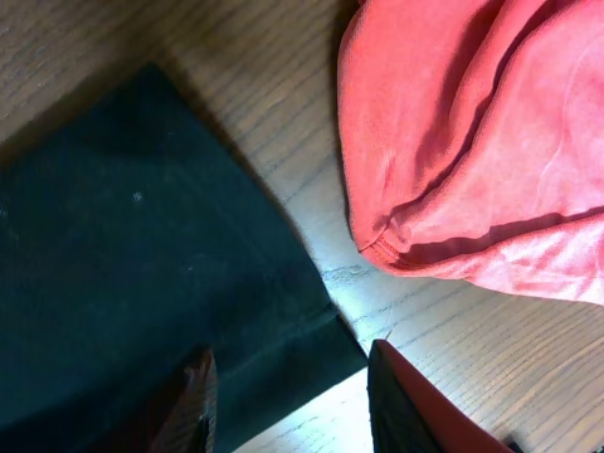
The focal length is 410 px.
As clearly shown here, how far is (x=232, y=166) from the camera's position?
164 mm

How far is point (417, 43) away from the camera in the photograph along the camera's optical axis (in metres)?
0.155

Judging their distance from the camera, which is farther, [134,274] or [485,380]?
[485,380]

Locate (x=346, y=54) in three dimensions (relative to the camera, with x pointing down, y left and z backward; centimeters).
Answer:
(-6.3, -1.6, -15.0)

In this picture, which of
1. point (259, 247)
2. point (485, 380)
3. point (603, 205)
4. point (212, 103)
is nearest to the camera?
point (212, 103)

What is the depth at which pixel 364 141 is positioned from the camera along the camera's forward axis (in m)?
0.165

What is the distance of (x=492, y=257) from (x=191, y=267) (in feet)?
0.459

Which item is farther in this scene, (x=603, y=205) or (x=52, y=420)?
(x=603, y=205)

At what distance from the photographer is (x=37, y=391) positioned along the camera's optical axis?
0.586 ft

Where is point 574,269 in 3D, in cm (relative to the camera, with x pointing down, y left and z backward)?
(2.3, -14.1, -21.5)

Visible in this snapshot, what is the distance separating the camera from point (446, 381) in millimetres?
237

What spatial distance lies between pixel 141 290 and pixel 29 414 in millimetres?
82

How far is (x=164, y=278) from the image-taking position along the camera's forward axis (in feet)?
0.569

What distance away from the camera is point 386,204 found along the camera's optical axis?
0.590 ft

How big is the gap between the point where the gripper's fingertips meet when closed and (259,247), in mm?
89

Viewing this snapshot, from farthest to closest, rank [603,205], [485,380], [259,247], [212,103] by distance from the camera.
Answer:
[485,380] > [603,205] > [259,247] > [212,103]

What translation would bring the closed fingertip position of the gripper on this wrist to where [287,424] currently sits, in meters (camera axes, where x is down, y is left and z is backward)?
(0.073, 0.005, -0.125)

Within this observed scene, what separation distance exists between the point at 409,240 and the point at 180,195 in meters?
0.103

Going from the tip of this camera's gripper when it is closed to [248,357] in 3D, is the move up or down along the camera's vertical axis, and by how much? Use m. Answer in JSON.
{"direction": "down", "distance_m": 0.029}

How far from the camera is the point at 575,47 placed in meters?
0.168

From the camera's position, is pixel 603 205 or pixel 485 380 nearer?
pixel 603 205

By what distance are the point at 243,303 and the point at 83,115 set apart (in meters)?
0.101

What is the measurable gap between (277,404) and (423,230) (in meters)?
0.115

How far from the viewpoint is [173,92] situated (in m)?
0.149

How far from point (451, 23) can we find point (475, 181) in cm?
6.5

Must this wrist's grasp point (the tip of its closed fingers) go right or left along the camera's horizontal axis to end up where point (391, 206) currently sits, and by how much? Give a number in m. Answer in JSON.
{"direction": "right", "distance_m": 0.043}

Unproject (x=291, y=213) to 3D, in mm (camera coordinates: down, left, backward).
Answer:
(-6, 5, -178)
